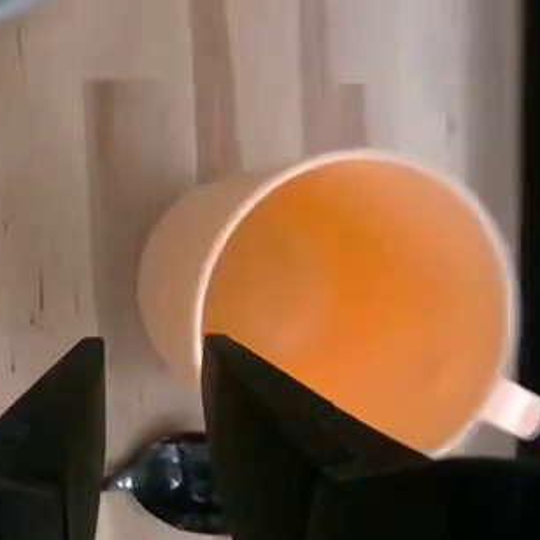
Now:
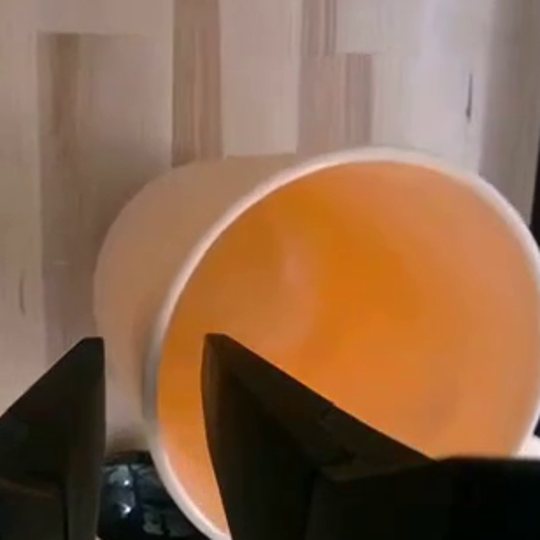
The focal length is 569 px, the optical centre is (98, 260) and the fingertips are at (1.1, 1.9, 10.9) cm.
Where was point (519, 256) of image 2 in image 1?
[482, 238]
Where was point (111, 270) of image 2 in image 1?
[149, 273]
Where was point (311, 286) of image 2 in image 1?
[322, 281]
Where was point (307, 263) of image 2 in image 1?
[312, 259]
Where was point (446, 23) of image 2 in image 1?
[423, 58]
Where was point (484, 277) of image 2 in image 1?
[458, 259]
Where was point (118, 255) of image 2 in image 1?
[157, 258]
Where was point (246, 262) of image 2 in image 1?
[261, 260]
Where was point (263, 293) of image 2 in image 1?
[279, 288]
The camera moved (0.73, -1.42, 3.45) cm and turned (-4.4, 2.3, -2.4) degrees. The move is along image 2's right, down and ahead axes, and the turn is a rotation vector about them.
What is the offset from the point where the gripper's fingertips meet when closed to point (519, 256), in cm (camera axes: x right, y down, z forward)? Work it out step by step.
In image 1: (482, 238)
Lens distortion: small
Corrected for the turn = (482, 238) rotated by (4.4, -2.3, 2.4) degrees = (453, 211)
Parallax in x = 453 − 519 = -66 px
Pixels from centre = 453 − 98 = 355 px
Depth = (focal length × move right − pixels from centre × move ahead) ÷ parallax = (569 × 0.73 − 355 × 3.45) ÷ (-66) = (415.37 − 1224.75) ÷ (-66) = -809.38 ÷ (-66) = 12.3 cm
Right of the camera ≈ 9.3 cm
Down from the camera ≈ -0.1 cm
From the fingertips = (right, down, depth) − fingertips = (9.3, -0.1, 12.3) − (1.1, 1.9, 10.9) = (8.2, -2.0, 1.4) cm
If I closed now, would that point be between the fingertips? no
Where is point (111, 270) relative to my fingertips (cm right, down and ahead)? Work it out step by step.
In image 1: (149, 273)
Lens distortion: small
Corrected for the turn = (149, 273) rotated by (4.4, -2.3, 2.4) degrees = (126, 231)
Parallax in y = 231 − 270 = -39 px
Pixels from centre = 231 − 260 = -29 px
Depth = (focal length × move down − pixels from centre × move ahead) ÷ parallax = (569 × (-1.42) − (-29) × 3.45) ÷ (-39) = (-807.98 − (-100.05)) ÷ (-39) = -707.93 ÷ (-39) = 18.2 cm
Right of the camera = (x − centre x) × depth ÷ focal length = (111 − 98) × 18.2 ÷ 569 = 0.4 cm
Down from the camera = (y − centre y) × depth ÷ focal length = (270 − 260) × 18.2 ÷ 569 = 0.3 cm
From the fingertips = (right, down, depth) − fingertips = (0.4, 0.3, 18.2) − (1.1, 1.9, 10.9) = (-0.7, -1.6, 7.3) cm
If I closed now, would that point be between the fingertips? no
